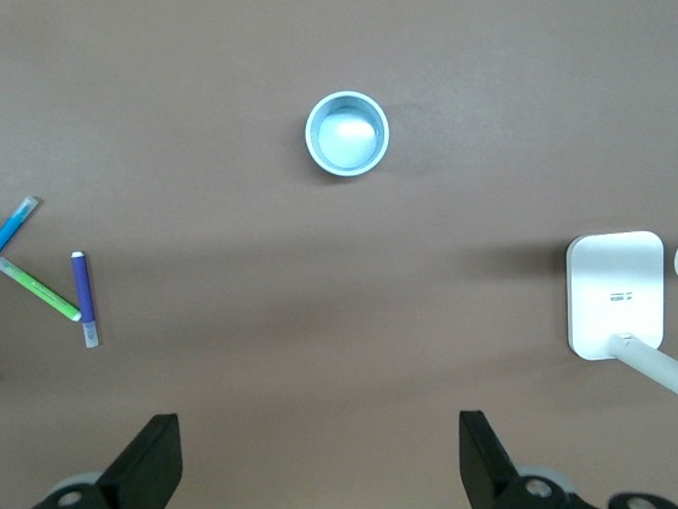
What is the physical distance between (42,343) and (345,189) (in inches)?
18.78

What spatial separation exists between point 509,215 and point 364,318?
0.23 m

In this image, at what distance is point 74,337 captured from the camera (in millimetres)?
667

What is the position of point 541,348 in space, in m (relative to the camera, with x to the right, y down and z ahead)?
(0.276, 0.127, 0.636)

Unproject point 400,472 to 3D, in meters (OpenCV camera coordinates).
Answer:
(0.089, 0.313, 0.678)

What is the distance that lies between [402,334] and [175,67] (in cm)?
45.4

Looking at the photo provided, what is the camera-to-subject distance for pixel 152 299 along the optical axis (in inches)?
25.68

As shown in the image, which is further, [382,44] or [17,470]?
[17,470]

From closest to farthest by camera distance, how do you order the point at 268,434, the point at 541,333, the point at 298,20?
the point at 298,20
the point at 541,333
the point at 268,434

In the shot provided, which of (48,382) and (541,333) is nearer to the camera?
(541,333)

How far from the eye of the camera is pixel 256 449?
68.3 centimetres

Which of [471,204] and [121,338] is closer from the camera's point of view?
[471,204]

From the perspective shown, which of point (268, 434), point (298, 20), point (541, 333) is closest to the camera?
point (298, 20)

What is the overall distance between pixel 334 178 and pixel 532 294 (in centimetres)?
30.5

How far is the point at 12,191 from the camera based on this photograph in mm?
636

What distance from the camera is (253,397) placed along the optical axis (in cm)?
66.9

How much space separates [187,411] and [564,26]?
0.71m

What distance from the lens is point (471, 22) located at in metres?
0.57

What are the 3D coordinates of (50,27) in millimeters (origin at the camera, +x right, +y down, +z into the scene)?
(-363, -287, 598)

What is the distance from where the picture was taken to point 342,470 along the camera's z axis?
2.238ft

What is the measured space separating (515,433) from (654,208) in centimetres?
35.6

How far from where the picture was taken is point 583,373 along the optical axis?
0.64 m

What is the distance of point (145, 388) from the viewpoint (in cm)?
67.5
